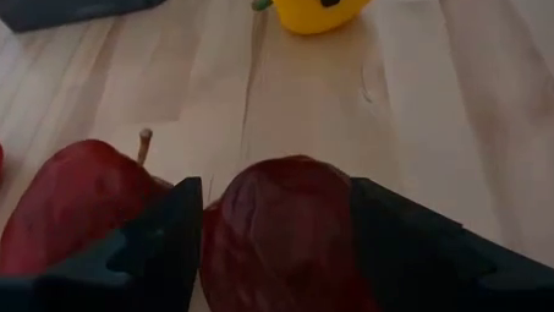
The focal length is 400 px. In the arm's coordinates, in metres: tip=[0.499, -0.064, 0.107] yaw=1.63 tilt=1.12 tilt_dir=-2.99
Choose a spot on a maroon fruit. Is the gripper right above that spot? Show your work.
Maroon fruit: at (286, 248)
Where the gripper would land: (293, 246)
Error right in the picture ≈ -0.002 m
Error up in the picture ≈ -0.001 m
Picture right, in the arm's axes = (cos(yaw), sin(yaw)) = (cos(1.63), sin(1.63)) = (-0.059, 0.998)
Picture up, in the arm's axes = (-sin(yaw), cos(yaw)) = (-0.998, -0.059)
Move = error right × picture right + error up × picture up = -0.002 × (-0.059, 0.998) + (-0.001) × (-0.998, -0.059) = (0.001, -0.002) m
New position = tip + move = (0.499, -0.064) + (0.001, -0.002) = (0.500, -0.066) m
Length of the move = √(0.001² + (-0.002)²) = 0.002 m
Lined up (within 0.02 m)? 0.002 < 0.02, so yes
